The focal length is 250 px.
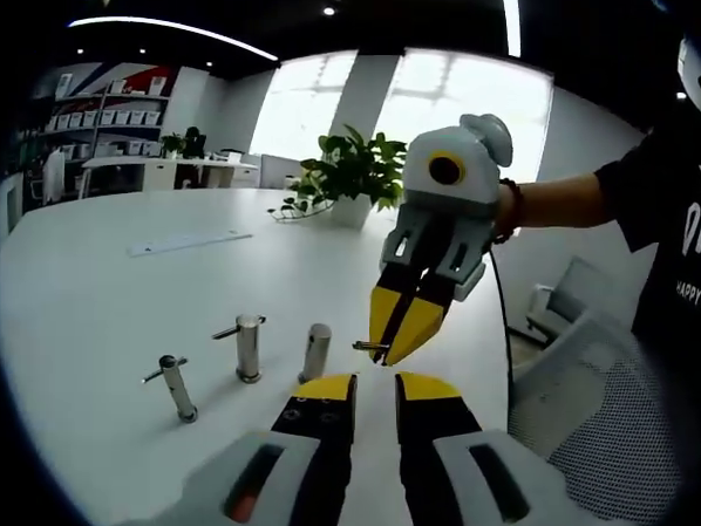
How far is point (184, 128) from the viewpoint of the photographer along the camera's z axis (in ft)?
12.212

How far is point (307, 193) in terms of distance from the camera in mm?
782

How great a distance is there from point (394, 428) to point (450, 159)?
0.728 ft

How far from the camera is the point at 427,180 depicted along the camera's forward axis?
164 millimetres

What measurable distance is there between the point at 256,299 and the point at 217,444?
8.48 inches

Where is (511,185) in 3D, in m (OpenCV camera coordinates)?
(0.166, -0.082, 0.210)

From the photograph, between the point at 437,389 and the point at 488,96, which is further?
the point at 488,96

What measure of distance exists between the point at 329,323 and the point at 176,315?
0.655ft

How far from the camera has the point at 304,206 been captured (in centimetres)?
71.0

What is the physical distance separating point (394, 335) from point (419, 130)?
2729 mm

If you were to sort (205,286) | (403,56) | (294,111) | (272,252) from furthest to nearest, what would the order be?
(294,111), (403,56), (272,252), (205,286)

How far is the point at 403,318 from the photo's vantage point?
16.0 centimetres

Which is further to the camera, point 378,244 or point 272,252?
point 378,244

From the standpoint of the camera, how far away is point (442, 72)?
81.67 inches

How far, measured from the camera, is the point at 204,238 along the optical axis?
46.2 cm

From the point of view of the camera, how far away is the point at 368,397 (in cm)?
21.6

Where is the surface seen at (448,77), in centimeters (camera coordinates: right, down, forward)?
(104.9, -209.9, 205.5)

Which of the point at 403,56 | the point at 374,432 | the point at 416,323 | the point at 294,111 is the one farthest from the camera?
the point at 294,111

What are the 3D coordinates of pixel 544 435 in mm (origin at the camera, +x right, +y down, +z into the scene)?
(214, 197, 162)

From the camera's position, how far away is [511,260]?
6.590 ft

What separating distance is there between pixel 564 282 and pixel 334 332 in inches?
83.19

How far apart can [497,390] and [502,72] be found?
120.60 inches

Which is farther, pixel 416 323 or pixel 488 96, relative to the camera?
pixel 488 96
